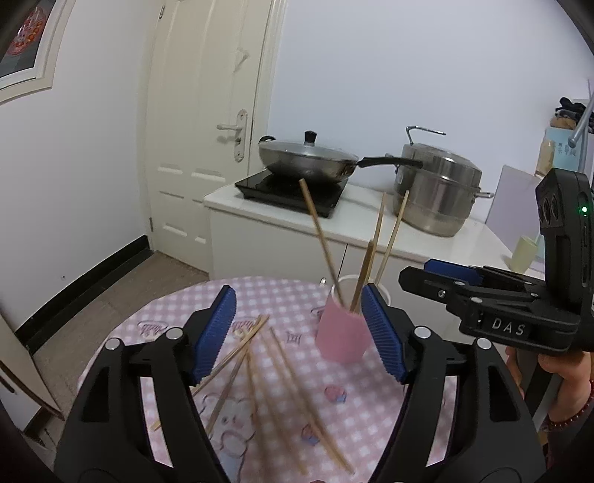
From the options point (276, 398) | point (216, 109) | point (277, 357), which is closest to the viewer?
point (276, 398)

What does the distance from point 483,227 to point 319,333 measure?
90.7 centimetres

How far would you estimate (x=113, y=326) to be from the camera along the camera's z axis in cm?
86.2

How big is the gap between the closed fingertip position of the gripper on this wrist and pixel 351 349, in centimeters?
20.0

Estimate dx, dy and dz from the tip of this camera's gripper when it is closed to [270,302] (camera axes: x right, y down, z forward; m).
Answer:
(-0.049, 0.094, 0.254)

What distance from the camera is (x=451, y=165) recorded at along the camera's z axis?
19.37 inches

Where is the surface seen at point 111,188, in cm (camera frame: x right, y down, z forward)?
(-121.8, -25.9, 110.1)

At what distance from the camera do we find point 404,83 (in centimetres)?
70.5

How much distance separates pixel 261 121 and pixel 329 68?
0.381 metres

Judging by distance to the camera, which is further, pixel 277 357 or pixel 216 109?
pixel 216 109

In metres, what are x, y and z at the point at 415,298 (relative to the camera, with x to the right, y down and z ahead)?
(0.298, 0.177, 0.514)

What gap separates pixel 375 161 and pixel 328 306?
16.69 inches

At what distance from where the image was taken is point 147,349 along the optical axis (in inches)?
2.51

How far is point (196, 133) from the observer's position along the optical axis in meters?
1.056

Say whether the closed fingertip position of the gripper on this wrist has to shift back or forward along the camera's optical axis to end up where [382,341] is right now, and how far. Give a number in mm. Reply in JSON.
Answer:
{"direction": "back", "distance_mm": 51}

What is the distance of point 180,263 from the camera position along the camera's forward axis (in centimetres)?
147.5

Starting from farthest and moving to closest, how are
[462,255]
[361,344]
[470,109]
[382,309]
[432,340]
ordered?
[470,109] > [462,255] > [361,344] > [382,309] > [432,340]

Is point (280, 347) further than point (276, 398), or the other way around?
point (280, 347)

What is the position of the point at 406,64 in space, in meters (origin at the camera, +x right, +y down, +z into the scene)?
(0.426, -0.654, 0.666)

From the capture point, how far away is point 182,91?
972 mm

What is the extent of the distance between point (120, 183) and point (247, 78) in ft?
3.504

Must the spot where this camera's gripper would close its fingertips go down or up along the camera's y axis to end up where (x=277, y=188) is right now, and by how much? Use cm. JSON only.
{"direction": "up", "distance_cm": 14.7}

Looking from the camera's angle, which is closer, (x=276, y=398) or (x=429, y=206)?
(x=276, y=398)

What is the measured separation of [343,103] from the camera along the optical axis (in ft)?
2.674

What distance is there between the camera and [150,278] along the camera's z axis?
50.18 inches

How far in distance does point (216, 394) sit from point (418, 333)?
26.8cm

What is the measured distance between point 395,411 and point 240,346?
0.238 m
